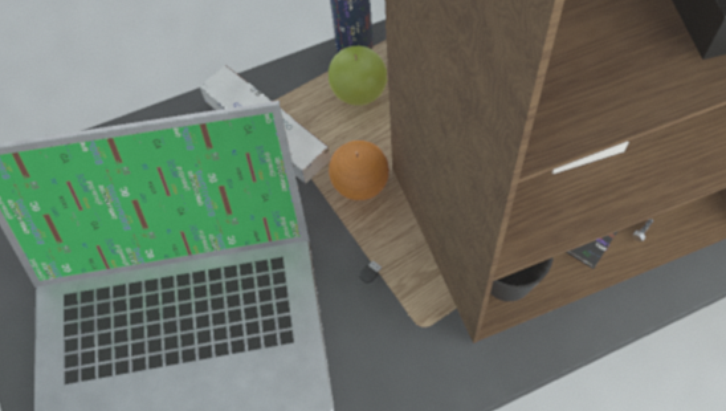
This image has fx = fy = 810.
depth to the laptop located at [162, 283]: 0.996 meters
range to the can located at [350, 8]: 1.040 meters
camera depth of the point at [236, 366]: 0.945 meters
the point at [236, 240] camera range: 0.996 meters
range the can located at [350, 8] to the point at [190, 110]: 0.263 meters
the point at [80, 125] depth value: 2.060 meters
